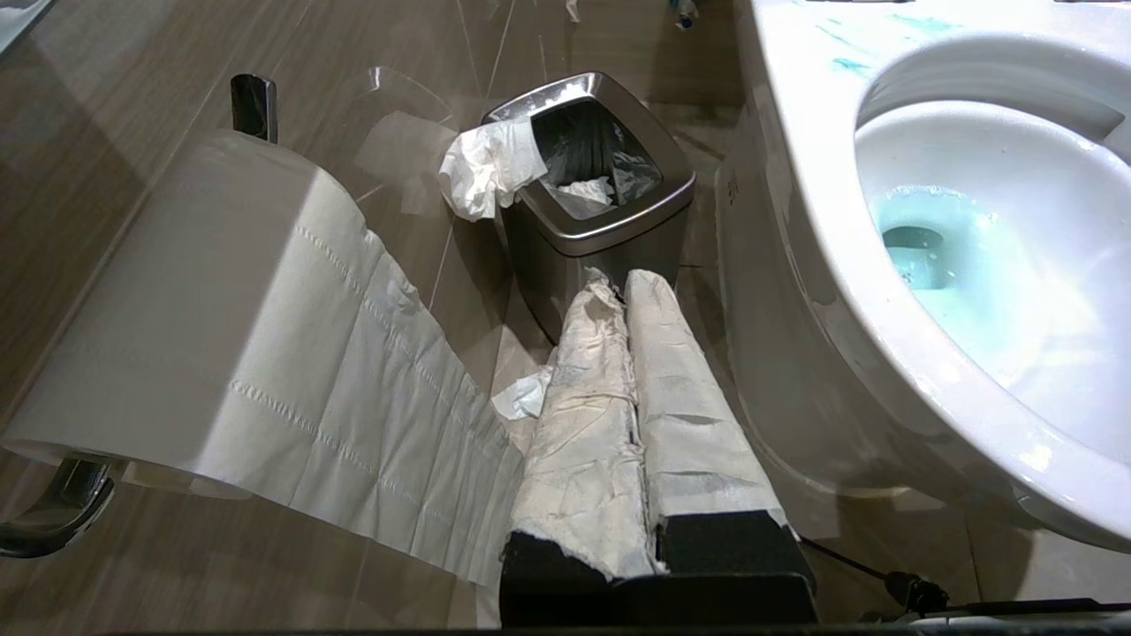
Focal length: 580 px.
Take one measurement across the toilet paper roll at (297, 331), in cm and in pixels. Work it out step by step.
Actual size ≈ 10.7 cm
Edges: (252, 493), (339, 185)
Apparent size = √((339 - 252)² + (493 - 185)²) = 320 px
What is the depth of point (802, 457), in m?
0.761
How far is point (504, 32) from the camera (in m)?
0.789
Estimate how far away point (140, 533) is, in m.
0.246
